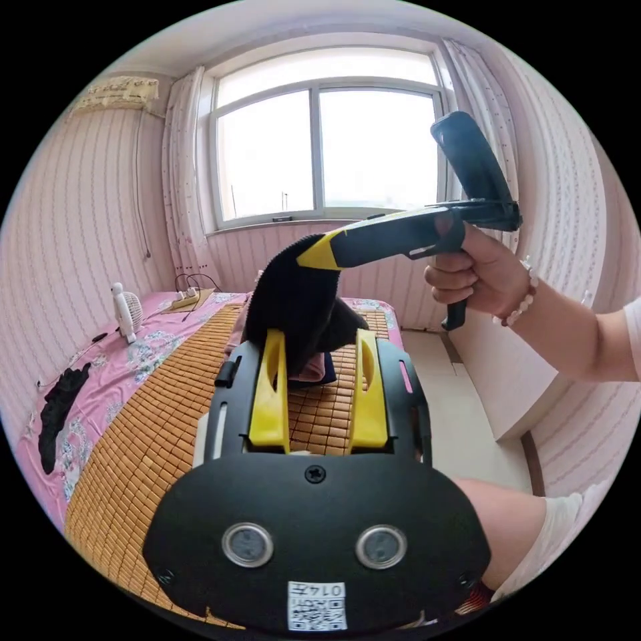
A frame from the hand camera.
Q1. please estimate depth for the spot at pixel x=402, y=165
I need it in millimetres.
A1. Roughly 1105 millimetres.

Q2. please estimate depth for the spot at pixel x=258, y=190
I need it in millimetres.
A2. Roughly 1457 millimetres.

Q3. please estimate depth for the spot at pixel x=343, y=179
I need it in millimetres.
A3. Roughly 1294 millimetres.

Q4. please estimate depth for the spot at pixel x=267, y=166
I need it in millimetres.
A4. Roughly 1306 millimetres.

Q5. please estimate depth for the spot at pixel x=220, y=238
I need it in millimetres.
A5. Roughly 1635 millimetres.

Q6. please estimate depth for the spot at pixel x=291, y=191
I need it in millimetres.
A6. Roughly 1420 millimetres.

